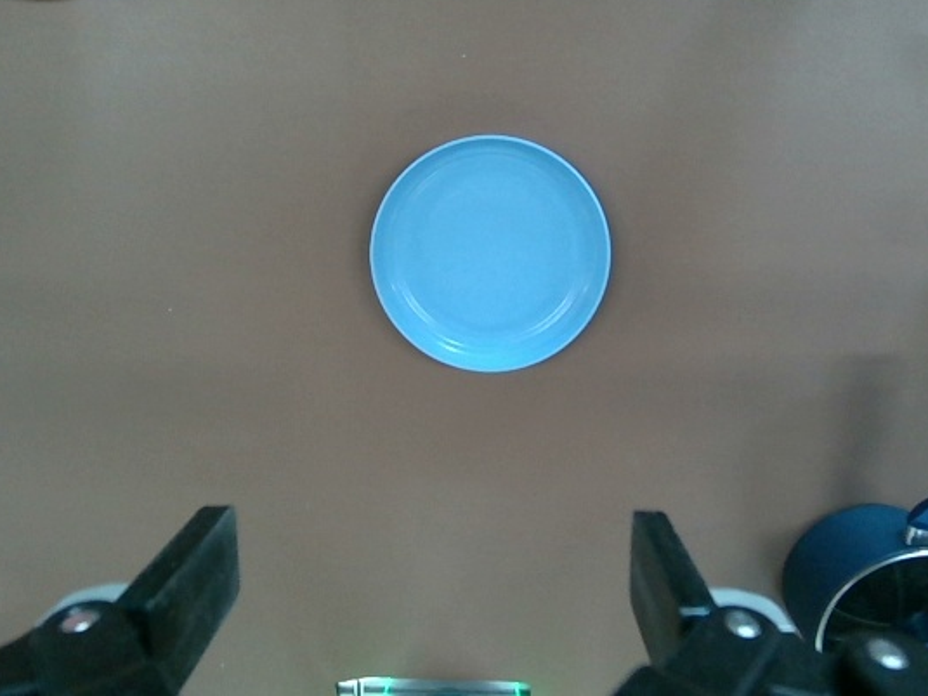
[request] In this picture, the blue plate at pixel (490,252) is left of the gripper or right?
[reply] Right for the blue plate at pixel (490,252).
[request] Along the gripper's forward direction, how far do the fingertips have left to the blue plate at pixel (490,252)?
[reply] 41.6 cm or so.
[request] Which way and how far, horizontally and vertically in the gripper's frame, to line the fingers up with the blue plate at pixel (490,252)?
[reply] You'd move 1.9 cm to the right and 3.7 cm up.
